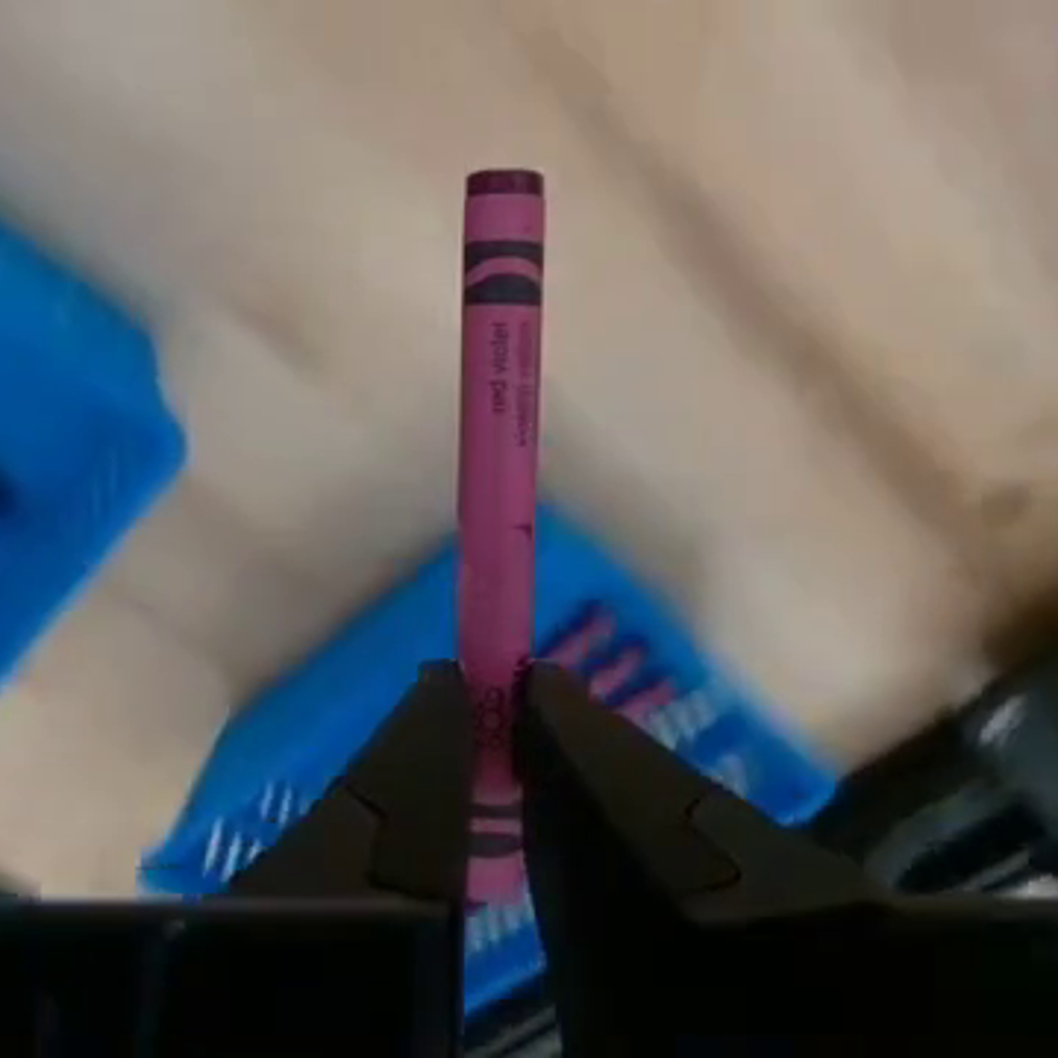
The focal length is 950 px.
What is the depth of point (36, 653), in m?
0.285
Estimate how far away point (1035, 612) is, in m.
0.286
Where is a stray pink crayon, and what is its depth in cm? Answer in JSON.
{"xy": [506, 207], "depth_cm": 9.3}
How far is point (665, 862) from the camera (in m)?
0.063
